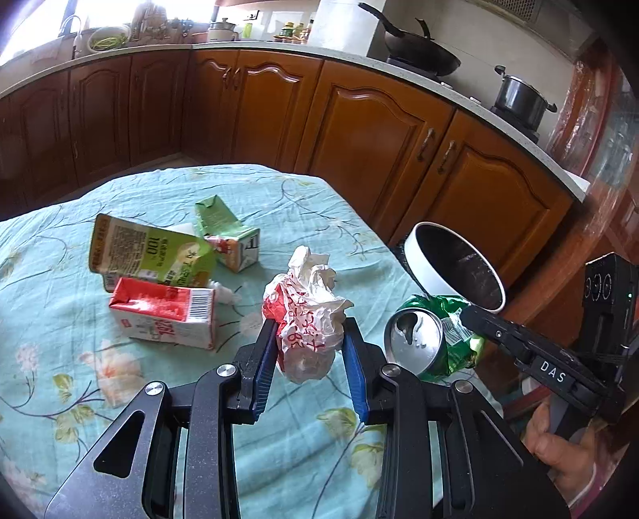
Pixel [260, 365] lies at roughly 8.2 centimeters from the camera.
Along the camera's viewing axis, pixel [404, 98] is 56.2 centimeters out.
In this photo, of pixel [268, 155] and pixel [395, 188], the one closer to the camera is pixel [395, 188].
